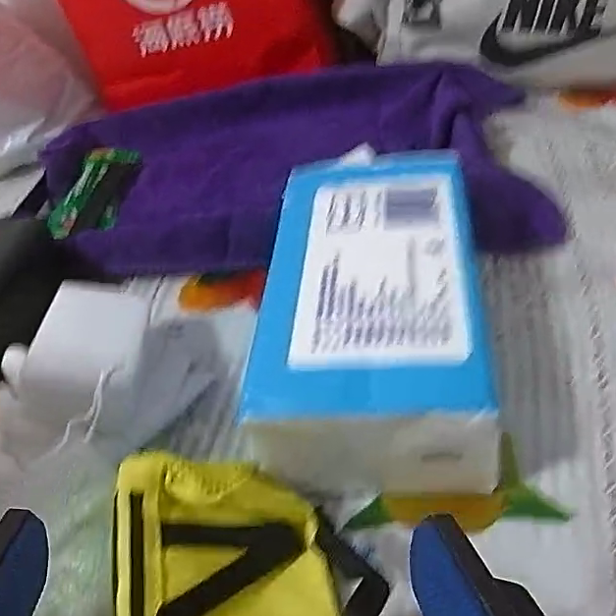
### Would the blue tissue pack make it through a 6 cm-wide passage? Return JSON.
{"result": false}

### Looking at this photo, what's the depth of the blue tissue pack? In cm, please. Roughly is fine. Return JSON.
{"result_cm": 20}

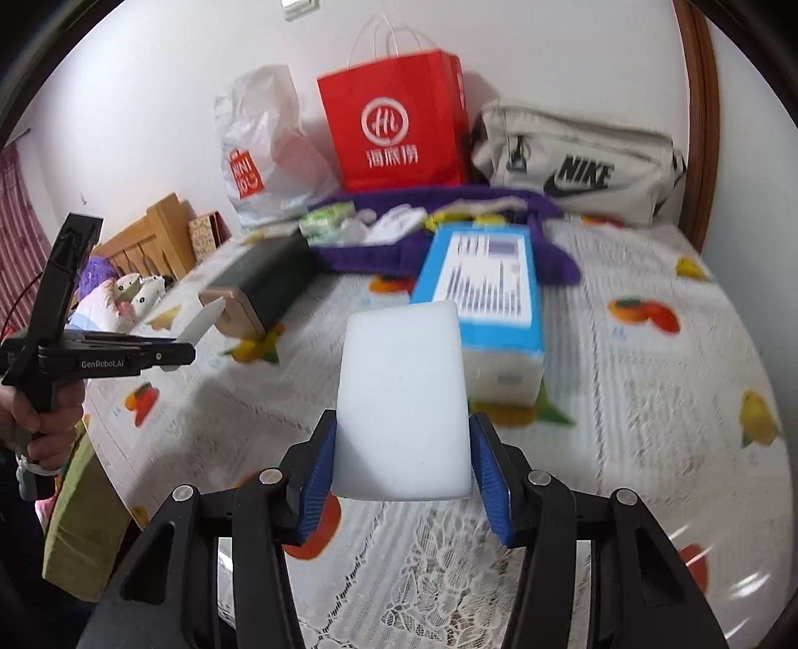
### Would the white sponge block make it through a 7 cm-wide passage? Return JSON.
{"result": true}

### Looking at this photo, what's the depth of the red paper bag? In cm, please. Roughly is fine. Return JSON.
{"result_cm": 41}

